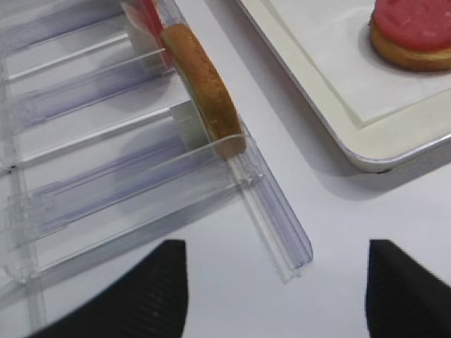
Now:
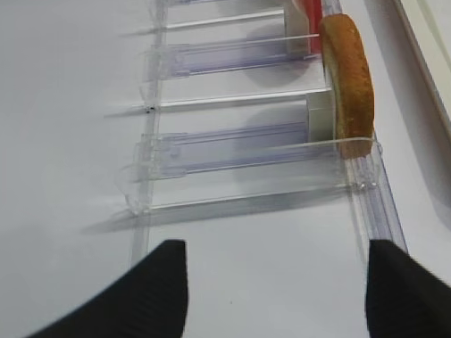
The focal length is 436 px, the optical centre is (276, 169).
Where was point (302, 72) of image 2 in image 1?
[165, 88]
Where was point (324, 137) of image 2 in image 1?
[199, 145]
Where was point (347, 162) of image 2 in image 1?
[231, 162]
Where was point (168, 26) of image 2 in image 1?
[10, 77]
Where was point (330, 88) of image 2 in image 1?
[190, 97]
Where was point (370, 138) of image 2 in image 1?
[240, 134]
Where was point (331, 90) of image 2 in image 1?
[191, 98]
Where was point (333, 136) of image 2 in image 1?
[208, 141]
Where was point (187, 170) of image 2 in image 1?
[69, 219]
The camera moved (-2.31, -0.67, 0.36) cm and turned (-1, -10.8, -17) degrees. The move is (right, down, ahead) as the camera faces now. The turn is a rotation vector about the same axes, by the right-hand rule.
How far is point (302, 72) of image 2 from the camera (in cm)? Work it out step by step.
Match in image 1: (165, 88)
Lens distortion: small
With the camera's turn undone = (165, 88) rotated by (1, 10.8, 17) degrees = (277, 66)
Shift in x = 277 − 302 = -25 px
Pixels from centre = 277 − 276 = 1 px
Depth = (focal length × move right − pixels from centre × move ahead) / shift = (436 × (-2.31) − 1 × 0.36) / (-25) = (-1007.16 − 0.36) / (-25) = -1007.52 / (-25) = 40.3 cm
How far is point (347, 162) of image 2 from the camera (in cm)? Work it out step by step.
Match in image 1: (231, 162)
Lens distortion: small
With the camera's turn undone = (231, 162) rotated by (1, 10.8, 17) degrees = (317, 154)
Shift in x = 317 − 347 = -30 px
Pixels from centre = 317 − 276 = 41 px
Depth = (focal length × move right − pixels from centre × move ahead) / shift = (436 × (-2.31) − 41 × 0.36) / (-30) = (-1007.16 − 14.76) / (-30) = -1021.92 / (-30) = 34.1 cm
